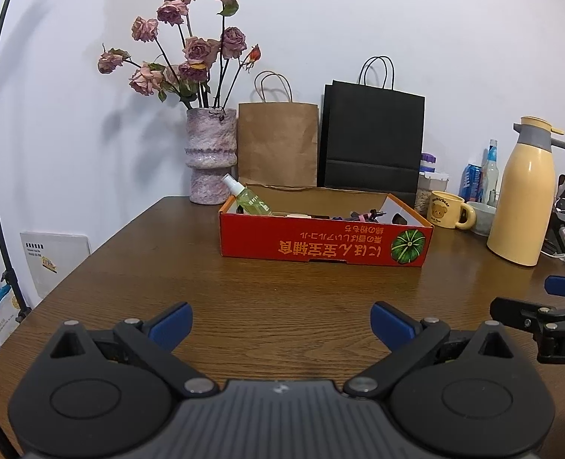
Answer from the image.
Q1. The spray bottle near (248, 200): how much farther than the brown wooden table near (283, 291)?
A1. About 5.4 in.

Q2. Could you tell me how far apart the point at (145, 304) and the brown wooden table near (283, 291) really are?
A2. Somewhere around 6.7 in.

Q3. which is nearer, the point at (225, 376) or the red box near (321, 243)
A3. The closer one is the point at (225, 376).

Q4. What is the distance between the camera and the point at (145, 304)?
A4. Close to 11.6 in.

